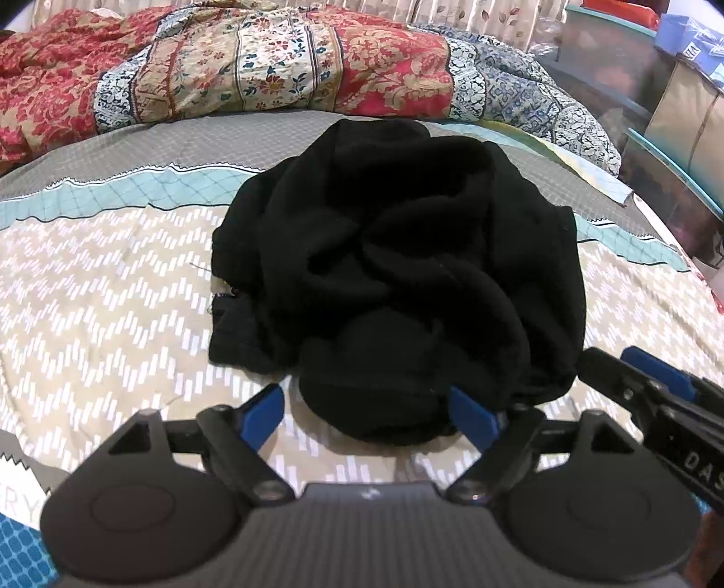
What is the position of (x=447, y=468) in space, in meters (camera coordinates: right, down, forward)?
(0.045, 0.093, 0.179)

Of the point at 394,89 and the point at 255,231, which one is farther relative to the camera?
the point at 394,89

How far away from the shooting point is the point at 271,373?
198 mm

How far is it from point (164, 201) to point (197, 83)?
0.263 metres

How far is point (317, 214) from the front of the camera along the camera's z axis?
167 mm

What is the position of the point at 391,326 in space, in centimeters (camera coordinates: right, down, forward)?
(1.0, 0.8, 16.1)

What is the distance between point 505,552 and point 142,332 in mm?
239

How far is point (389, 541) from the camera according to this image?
46mm

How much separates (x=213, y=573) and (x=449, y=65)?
71.5cm

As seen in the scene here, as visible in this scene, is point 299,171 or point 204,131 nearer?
point 299,171

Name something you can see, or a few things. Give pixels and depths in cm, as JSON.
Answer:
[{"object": "bedspread", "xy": [113, 281], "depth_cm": 21.6}]

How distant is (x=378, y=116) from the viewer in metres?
0.525

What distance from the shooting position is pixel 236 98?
430mm

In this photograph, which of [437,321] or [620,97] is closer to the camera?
[437,321]

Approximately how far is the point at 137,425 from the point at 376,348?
10.7 centimetres

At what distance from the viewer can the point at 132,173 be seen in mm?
319

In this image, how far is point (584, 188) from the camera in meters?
0.514

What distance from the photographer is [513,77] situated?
56.7 cm
